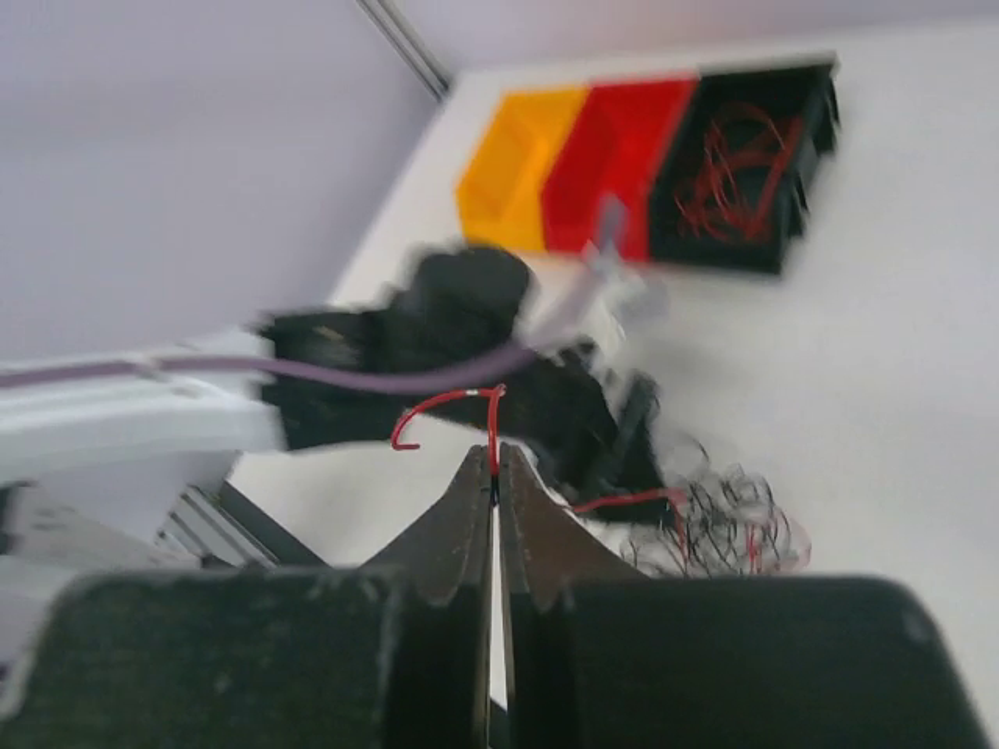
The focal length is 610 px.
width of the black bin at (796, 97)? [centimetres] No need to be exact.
Close to 12 cm.
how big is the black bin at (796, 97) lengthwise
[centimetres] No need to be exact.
Somewhere around 18 cm.
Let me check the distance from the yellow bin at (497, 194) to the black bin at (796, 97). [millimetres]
Approximately 334 mm.
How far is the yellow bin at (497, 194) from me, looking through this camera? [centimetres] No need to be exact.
Depth: 73 cm.
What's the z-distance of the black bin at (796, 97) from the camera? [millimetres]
It's roughly 530 mm from the lens.
